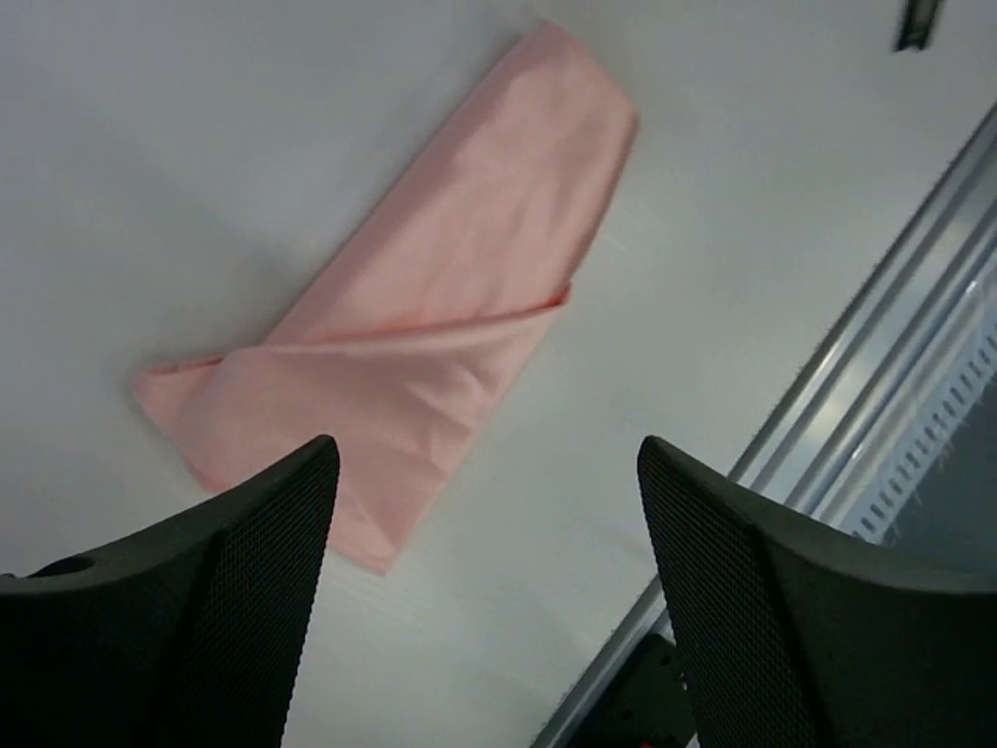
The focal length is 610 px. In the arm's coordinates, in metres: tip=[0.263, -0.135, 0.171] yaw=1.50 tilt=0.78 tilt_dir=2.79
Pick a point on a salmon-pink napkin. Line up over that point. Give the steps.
Salmon-pink napkin: pixel (407, 342)
Going straight down, the gripper lands at: (409, 378)
Gap right in the picture: about -0.001 m
Gap up in the picture: about 0.016 m
Picture right, in the arm's axes = (cos(yaw), sin(yaw)) = (cos(1.50), sin(1.50)) = (0.071, 0.997)
Picture up, in the arm's axes = (-sin(yaw), cos(yaw)) = (-0.997, 0.071)
Move = gap right * picture right + gap up * picture up = -0.001 * (0.071, 0.997) + 0.016 * (-0.997, 0.071) = (-0.016, 0.000) m
New position = tip + move = (0.263, -0.135) + (-0.016, 0.000) = (0.247, -0.135) m
Distance to move = sqrt((-0.016)^2 + 0.000^2) = 0.016 m
Lined up before moving (within 0.02 m)? 0.016 < 0.02, so yes
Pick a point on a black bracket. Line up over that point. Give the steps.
Black bracket: pixel (642, 709)
Going straight down, the gripper lands at: (409, 378)
Gap right in the picture: about 0.145 m
Gap up in the picture: about -0.216 m
Picture right, in the arm's axes = (cos(yaw), sin(yaw)) = (cos(1.50), sin(1.50)) = (0.071, 0.997)
Picture up, in the arm's axes = (-sin(yaw), cos(yaw)) = (-0.997, 0.071)
Move = gap right * picture right + gap up * picture up = 0.145 * (0.071, 0.997) + (-0.216) * (-0.997, 0.071) = (0.226, 0.129) m
New position = tip + move = (0.263, -0.135) + (0.226, 0.129) = (0.489, -0.006) m
Distance to move = sqrt(0.226^2 + 0.129^2) = 0.260 m
Lined up before moving (within 0.02 m)? 0.260 >= 0.02, so no
